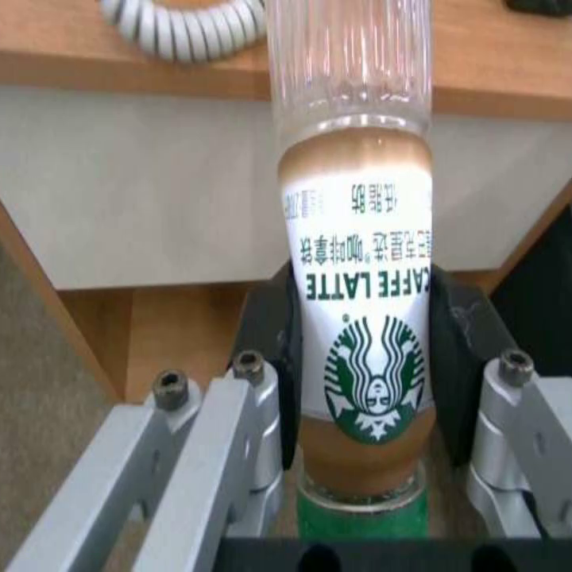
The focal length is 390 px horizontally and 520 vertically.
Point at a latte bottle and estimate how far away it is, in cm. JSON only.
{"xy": [351, 62], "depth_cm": 9.9}
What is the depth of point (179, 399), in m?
0.08
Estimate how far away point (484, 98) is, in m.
0.20
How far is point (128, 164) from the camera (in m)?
0.21
